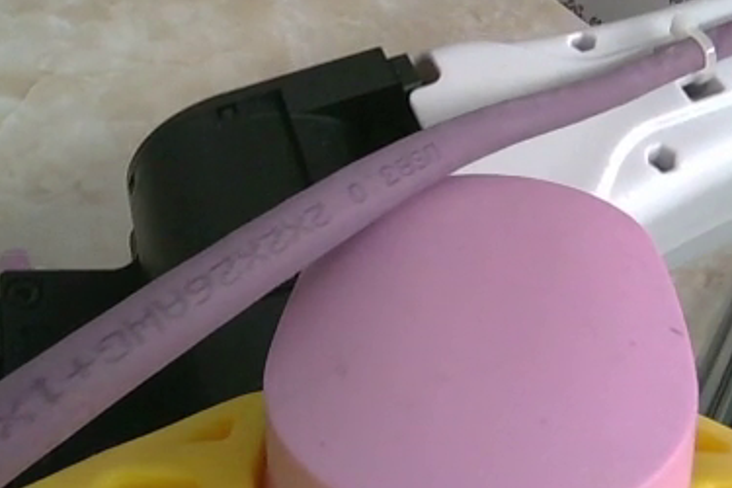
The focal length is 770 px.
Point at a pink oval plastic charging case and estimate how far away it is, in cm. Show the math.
Position in the image: (485, 393)
Endpoints: (266, 394), (695, 394)
Size in pixels = 695 - 266 = 429 px
Actual size ≈ 3.7 cm
Distance from the camera = focal length · actual size / size in pixels = 770 · 3.7 / 429 = 6.6 cm
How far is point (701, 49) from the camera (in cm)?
16.3
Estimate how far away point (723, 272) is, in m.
0.621
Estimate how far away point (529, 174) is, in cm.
14.7
